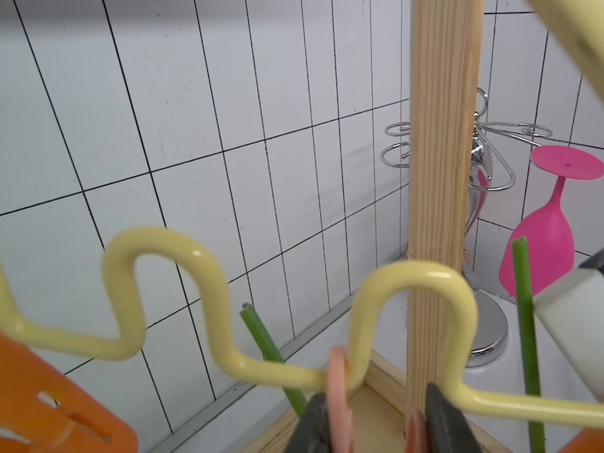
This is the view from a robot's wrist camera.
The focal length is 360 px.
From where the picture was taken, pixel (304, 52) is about 461 mm away.
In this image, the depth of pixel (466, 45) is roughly 206 mm.
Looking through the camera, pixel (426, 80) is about 237 mm away.
